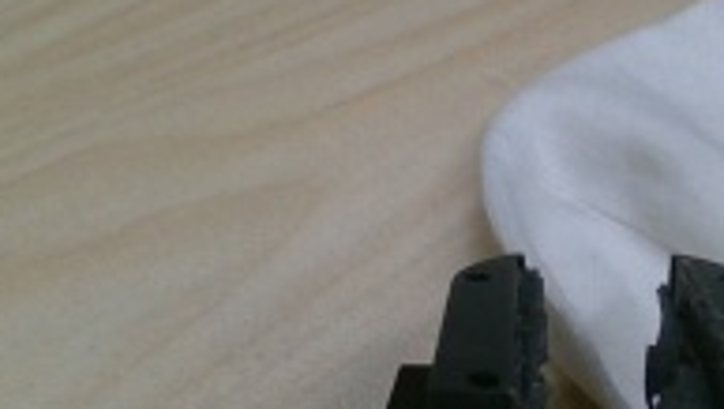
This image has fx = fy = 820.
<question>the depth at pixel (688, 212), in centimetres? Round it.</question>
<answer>Pixel (688, 212) has a depth from the camera of 12 centimetres.</answer>
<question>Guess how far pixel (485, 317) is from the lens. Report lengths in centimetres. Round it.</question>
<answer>Looking through the camera, pixel (485, 317) is about 9 centimetres away.</answer>
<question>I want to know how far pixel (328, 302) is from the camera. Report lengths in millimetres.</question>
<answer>Pixel (328, 302) lies at roughly 130 millimetres from the camera.</answer>
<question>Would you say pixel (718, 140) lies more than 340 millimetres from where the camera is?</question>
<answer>No.</answer>
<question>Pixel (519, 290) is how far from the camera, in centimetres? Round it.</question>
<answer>Relative to the camera, pixel (519, 290) sits at a depth of 9 centimetres.</answer>
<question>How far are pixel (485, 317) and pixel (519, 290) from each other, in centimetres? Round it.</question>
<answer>The direct distance between pixel (485, 317) and pixel (519, 290) works out to 1 centimetre.</answer>
